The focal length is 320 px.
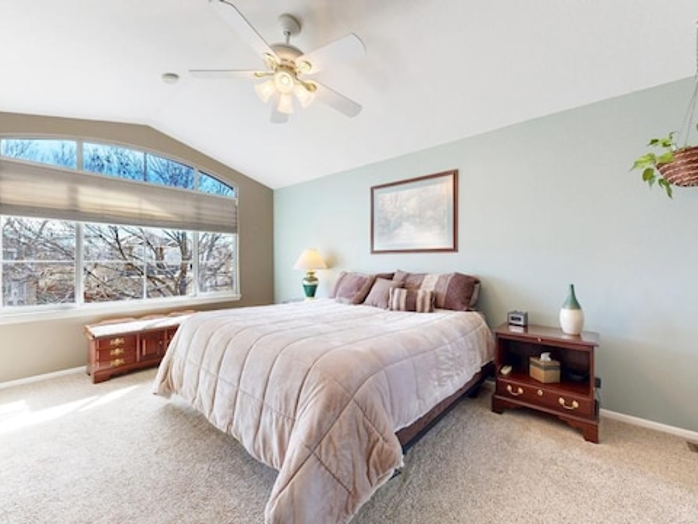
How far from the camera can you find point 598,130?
2550mm

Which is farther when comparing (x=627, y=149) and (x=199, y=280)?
(x=199, y=280)

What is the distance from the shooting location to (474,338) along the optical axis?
266 centimetres

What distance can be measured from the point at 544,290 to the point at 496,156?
1325 millimetres

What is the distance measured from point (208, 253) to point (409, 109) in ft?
11.3

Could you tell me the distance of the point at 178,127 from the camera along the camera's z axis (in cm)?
400

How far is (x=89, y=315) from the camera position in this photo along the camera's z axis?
3756mm

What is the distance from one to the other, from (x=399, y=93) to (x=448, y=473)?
2883mm

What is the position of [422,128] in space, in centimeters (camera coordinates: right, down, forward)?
(75, -135, 328)

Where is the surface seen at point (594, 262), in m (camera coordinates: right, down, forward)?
(1.98, 0.01, 2.57)

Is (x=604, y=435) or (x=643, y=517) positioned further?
(x=604, y=435)

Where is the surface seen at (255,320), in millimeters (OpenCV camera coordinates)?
(-694, 438, 2424)

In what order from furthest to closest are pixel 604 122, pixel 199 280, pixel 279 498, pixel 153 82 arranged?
pixel 199 280 → pixel 153 82 → pixel 604 122 → pixel 279 498

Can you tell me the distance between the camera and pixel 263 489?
1776mm

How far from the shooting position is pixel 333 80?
277 centimetres

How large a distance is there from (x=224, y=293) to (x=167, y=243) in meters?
1.06

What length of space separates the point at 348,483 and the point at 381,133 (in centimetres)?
313

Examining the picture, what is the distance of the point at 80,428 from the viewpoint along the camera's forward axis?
8.00ft

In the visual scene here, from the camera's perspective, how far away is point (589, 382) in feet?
7.26

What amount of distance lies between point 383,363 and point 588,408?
159 centimetres

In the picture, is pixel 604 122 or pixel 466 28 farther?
pixel 604 122

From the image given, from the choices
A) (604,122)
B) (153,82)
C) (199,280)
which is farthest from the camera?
(199,280)

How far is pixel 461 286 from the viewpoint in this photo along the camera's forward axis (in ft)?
10.1
